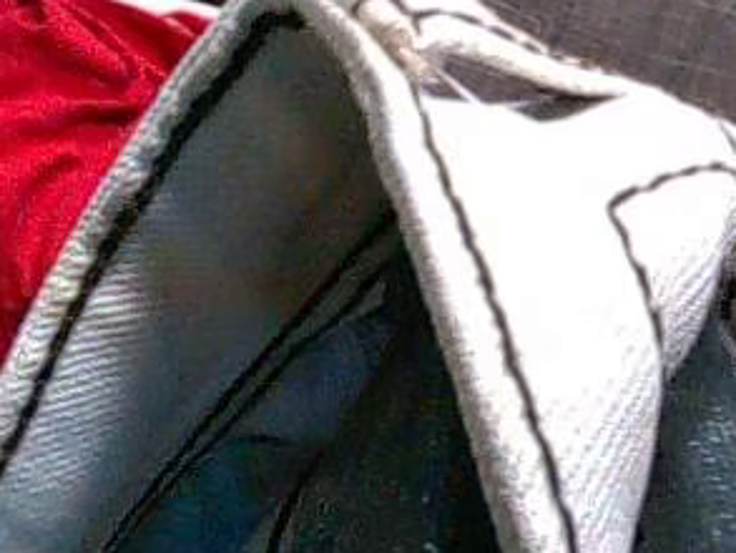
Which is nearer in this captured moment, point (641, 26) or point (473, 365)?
point (473, 365)

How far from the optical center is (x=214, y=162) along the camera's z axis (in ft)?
0.247

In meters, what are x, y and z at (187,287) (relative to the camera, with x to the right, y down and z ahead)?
(-0.014, 0.001, 0.081)

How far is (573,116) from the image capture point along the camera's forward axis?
0.243 feet

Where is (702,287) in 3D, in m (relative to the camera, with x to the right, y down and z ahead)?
(0.023, 0.001, 0.067)

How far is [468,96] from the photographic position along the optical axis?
67 mm

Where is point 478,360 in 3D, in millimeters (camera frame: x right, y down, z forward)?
(6, 5, 57)

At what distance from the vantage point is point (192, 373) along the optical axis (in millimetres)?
86

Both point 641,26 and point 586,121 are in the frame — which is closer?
point 586,121

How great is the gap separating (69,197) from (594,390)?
1.152 ft

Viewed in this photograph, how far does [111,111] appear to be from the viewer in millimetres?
428

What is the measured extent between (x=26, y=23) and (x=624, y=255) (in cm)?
41.2

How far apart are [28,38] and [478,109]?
403 millimetres

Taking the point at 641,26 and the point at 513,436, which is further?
the point at 641,26

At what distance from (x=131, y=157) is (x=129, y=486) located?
30 mm

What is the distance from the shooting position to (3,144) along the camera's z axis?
39.7 cm

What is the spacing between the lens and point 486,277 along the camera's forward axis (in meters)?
0.058

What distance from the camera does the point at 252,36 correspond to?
0.231ft

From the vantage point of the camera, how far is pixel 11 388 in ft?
0.270

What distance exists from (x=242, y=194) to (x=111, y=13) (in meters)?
0.445
